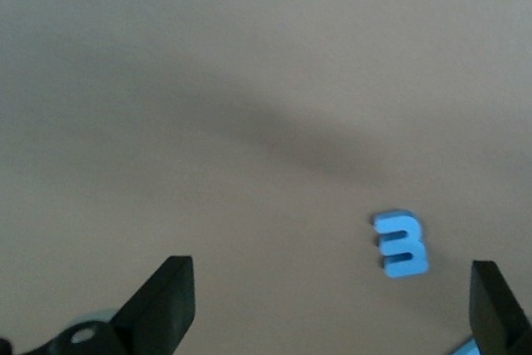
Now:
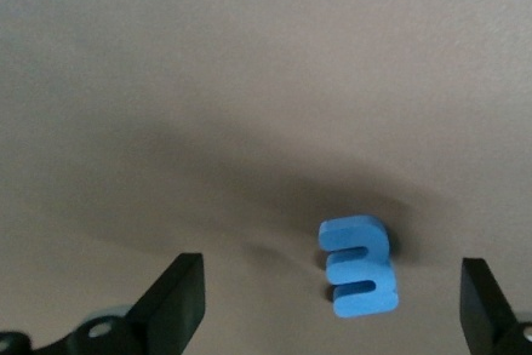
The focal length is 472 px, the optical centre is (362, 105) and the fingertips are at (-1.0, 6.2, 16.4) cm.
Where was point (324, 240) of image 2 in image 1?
[378, 227]
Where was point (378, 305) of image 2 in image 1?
[415, 269]
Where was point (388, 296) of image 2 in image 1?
[421, 263]
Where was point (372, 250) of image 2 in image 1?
[410, 233]
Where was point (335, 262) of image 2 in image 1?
[385, 241]
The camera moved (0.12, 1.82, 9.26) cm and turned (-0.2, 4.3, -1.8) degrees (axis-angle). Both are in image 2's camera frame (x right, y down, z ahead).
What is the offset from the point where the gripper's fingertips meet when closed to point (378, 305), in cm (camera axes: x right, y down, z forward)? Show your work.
Match in image 1: (415, 269)
Lens distortion: small
Corrected for the turn = (415, 269) rotated by (0.2, -4.3, 1.8) degrees = (374, 267)
Parallax in y = 267 − 305 = -38 px
Pixels from centre = 267 − 105 = 162 px
Depth = (focal length × move down − pixels from centre × move ahead) ÷ parallax = (472 × 1.82 − 162 × 9.26) ÷ (-38) = (859.04 − 1500.12) ÷ (-38) = -641.08 ÷ (-38) = 16.9 cm
Right of the camera = (x − centre x) × depth ÷ focal length = (378 − 362) × 16.9 ÷ 472 = 0.6 cm
Down from the camera = (y − centre y) × depth ÷ focal length = (305 − 105) × 16.9 ÷ 472 = 7.2 cm
From the fingertips = (right, down, depth) − fingertips = (0.6, 7.2, 16.9) − (-1.0, 6.2, 16.4) = (1.6, 1.0, 0.5) cm
Between the fingers? maybe
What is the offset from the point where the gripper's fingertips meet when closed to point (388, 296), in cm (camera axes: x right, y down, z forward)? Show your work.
Match in image 1: (421, 263)
Lens distortion: small
Corrected for the turn = (421, 263) rotated by (0.2, -4.3, 1.8) degrees = (380, 261)
Parallax in y = 261 − 296 = -35 px
Pixels from centre = 261 − 105 = 156 px
Depth = (focal length × move down − pixels from centre × move ahead) ÷ parallax = (472 × 1.82 − 156 × 9.26) ÷ (-35) = (859.04 − 1444.56) ÷ (-35) = -585.52 ÷ (-35) = 16.7 cm
Right of the camera = (x − centre x) × depth ÷ focal length = (388 − 362) × 16.7 ÷ 472 = 0.9 cm
Down from the camera = (y − centre y) × depth ÷ focal length = (296 − 105) × 16.7 ÷ 472 = 6.8 cm
From the fingertips = (right, down, depth) − fingertips = (0.9, 6.8, 16.7) − (-1.0, 6.2, 16.4) = (1.9, 0.6, 0.3) cm
Between the fingers? yes
